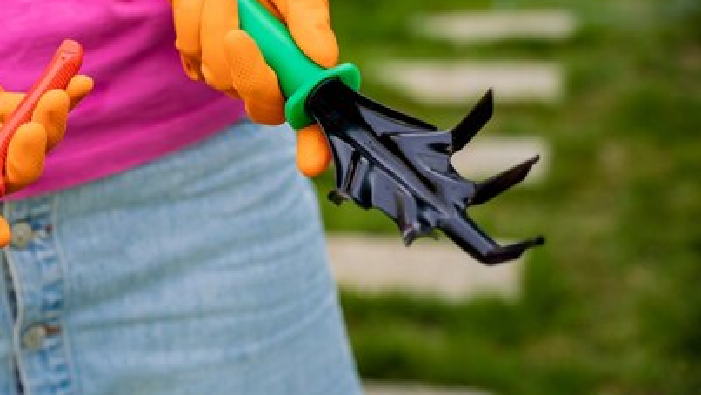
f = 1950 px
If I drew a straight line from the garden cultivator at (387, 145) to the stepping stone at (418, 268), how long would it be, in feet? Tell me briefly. That's roughly 6.6 ft.
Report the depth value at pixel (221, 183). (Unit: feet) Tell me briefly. Somewhere near 4.3 ft.
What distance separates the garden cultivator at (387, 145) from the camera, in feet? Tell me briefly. That's 3.6 ft.
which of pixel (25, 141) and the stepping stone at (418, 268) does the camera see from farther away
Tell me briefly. Probably the stepping stone at (418, 268).
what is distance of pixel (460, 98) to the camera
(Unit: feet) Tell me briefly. About 13.1 ft.
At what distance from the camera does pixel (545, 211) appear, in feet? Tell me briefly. Roughly 10.7 ft from the viewpoint.
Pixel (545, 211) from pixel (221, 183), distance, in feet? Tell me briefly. That's roughly 6.6 ft.
